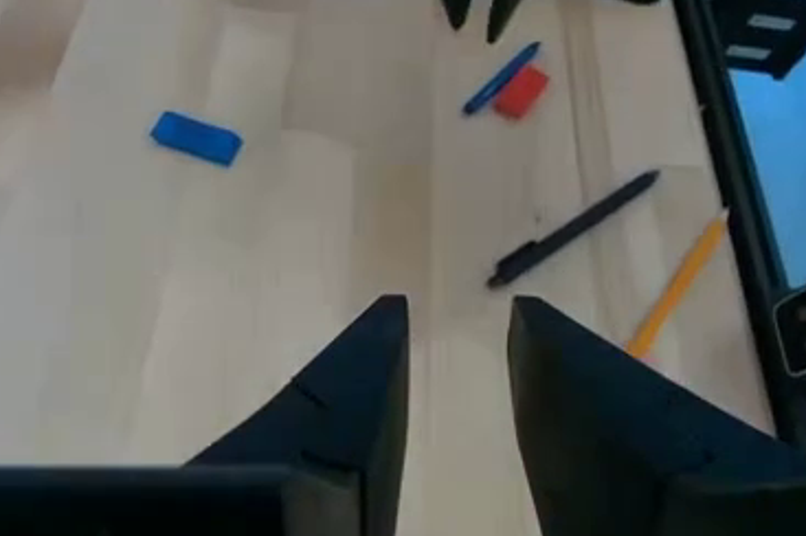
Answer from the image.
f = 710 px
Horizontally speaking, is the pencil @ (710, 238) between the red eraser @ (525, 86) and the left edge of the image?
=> no
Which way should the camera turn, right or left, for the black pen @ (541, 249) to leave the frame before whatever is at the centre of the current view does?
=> left
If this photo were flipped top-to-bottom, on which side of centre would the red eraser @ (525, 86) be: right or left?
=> right
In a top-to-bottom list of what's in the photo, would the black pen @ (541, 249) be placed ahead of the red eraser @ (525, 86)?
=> no
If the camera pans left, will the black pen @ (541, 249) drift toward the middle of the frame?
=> no
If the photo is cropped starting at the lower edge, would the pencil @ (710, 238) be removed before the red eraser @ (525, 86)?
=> yes
